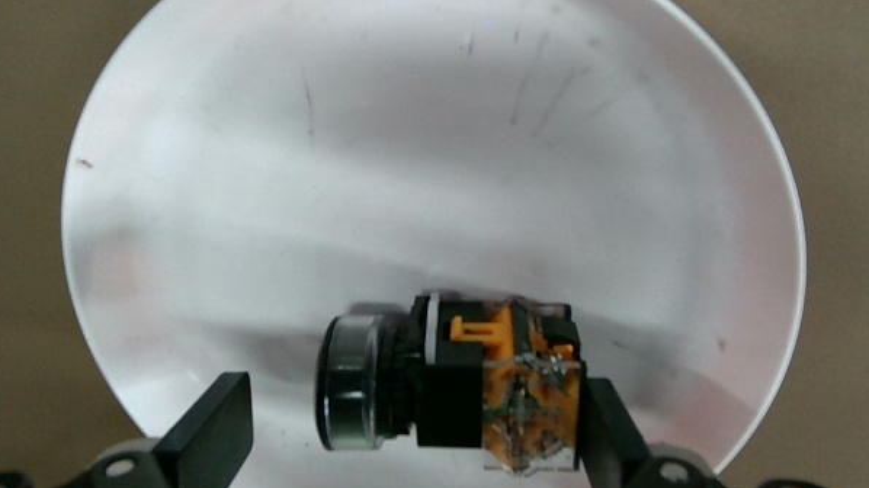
**What's the spacing between the jaw tips and the plate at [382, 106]?**
0.083 m

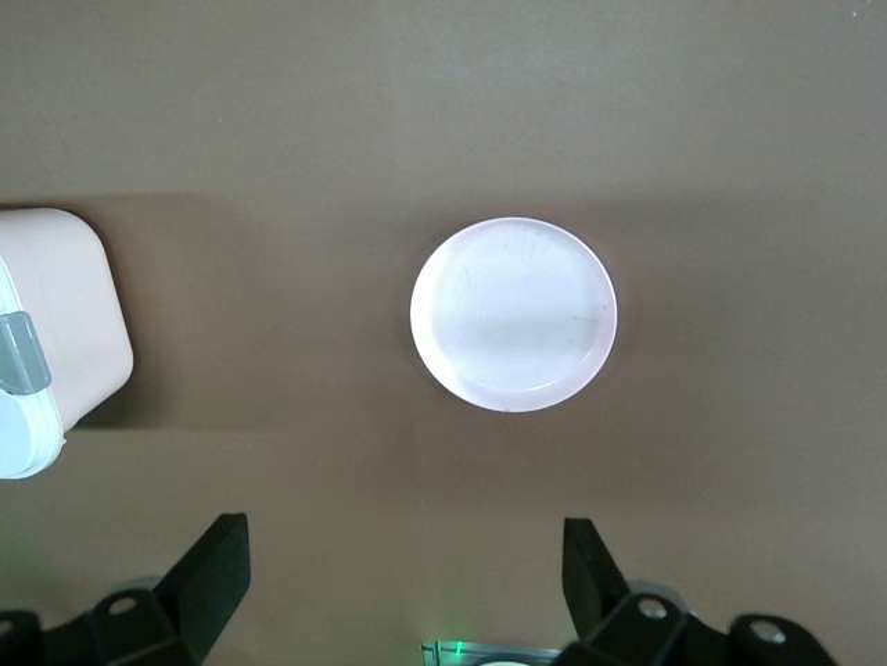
**What's the spacing between the jaw tips and the plate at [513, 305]?**
0.349 m

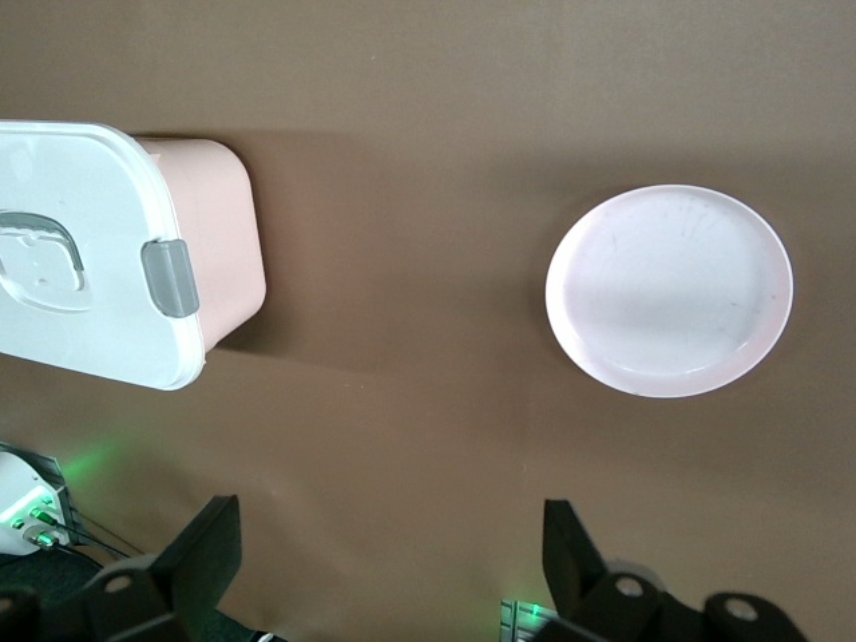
**What's the spacing between the jaw tips and the plate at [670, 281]?**
0.348 m

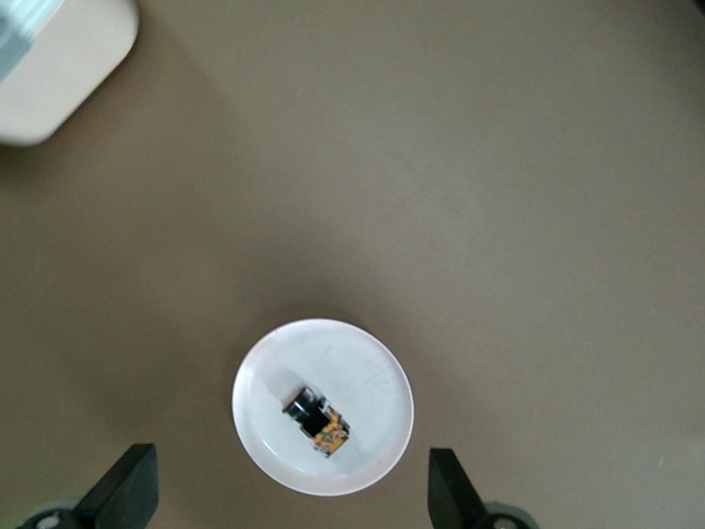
**What's the spacing between the jaw tips and the plate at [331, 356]?**
0.313 m

